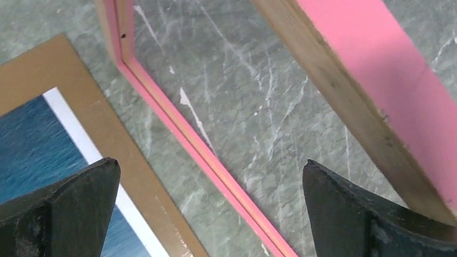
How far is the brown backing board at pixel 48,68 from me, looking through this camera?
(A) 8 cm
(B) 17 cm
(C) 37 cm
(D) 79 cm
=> C
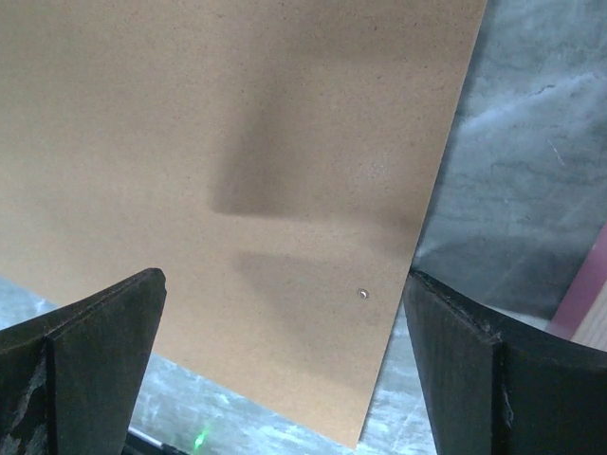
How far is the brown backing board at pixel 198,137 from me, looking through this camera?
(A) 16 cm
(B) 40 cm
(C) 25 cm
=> A
